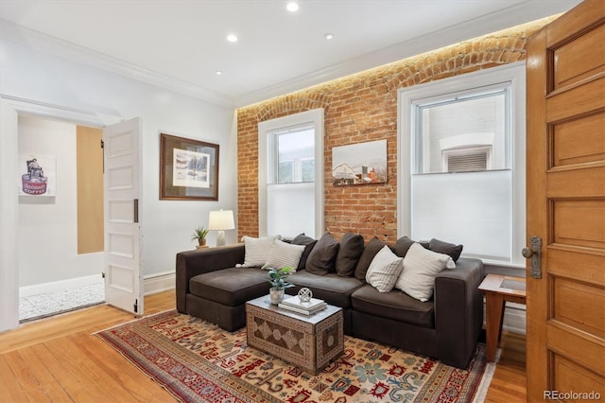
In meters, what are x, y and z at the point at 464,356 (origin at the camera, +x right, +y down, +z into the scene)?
(1.20, 1.15, 2.25)

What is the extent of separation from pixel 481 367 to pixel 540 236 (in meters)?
1.35

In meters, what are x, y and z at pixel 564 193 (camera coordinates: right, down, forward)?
(1.22, -0.04, 1.41)

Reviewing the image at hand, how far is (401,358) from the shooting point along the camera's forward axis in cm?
243

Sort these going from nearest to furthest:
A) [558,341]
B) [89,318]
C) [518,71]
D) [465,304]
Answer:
[558,341], [465,304], [518,71], [89,318]

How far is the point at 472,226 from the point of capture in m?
3.16

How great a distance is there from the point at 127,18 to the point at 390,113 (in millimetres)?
2966

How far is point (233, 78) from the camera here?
4418 mm

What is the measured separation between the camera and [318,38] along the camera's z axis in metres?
3.34

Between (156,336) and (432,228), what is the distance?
3063 mm

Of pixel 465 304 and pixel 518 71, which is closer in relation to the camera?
pixel 465 304

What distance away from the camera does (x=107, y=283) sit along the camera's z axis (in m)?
3.87

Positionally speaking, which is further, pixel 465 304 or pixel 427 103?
pixel 427 103

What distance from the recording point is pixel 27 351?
8.53 feet

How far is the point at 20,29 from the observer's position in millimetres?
3109

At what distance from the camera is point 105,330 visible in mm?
3023

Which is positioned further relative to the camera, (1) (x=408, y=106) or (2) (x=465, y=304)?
(1) (x=408, y=106)

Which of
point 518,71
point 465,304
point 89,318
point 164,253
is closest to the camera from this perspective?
point 465,304

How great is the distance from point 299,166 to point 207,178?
5.04 feet

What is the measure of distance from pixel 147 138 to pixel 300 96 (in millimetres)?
2254

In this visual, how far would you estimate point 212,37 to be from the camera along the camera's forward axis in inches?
131

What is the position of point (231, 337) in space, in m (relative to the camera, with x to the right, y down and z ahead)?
(-0.67, 1.27, 2.83)

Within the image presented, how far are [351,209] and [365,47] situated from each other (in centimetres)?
196
